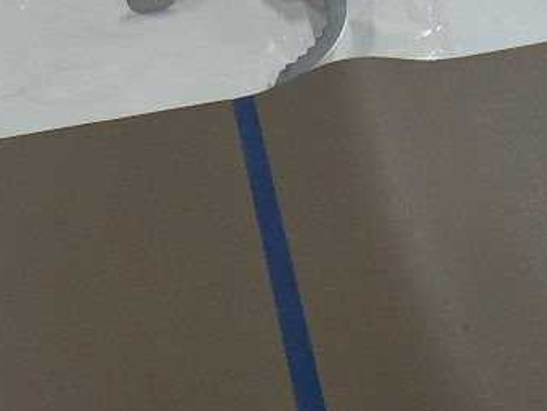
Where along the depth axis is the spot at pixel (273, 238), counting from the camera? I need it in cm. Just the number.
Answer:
30.3
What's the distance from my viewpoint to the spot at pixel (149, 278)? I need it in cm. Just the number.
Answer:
29.7
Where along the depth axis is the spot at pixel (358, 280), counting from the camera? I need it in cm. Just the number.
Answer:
28.9
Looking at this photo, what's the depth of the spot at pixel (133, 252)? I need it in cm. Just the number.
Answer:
30.5
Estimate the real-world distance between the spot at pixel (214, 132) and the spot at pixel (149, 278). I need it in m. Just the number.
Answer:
0.078
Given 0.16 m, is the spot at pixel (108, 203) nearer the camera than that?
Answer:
No
